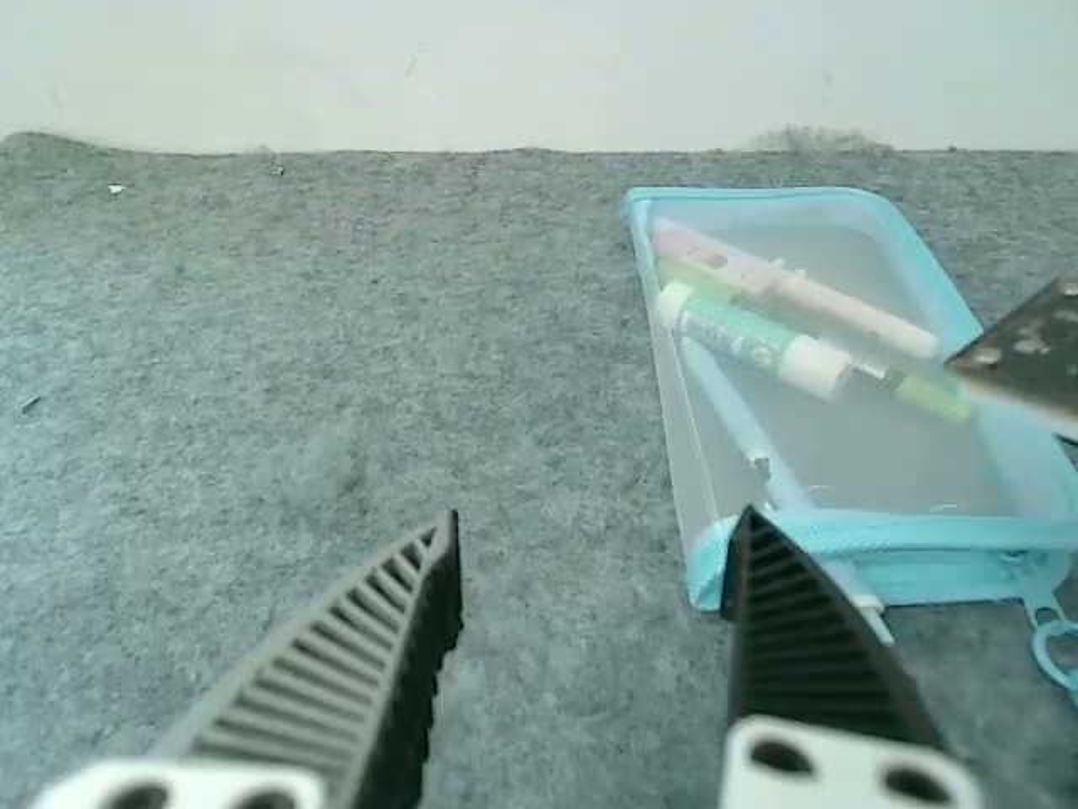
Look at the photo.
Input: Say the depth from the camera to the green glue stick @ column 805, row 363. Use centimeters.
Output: ~28.4 cm
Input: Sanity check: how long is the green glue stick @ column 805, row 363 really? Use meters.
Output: ~0.080 m
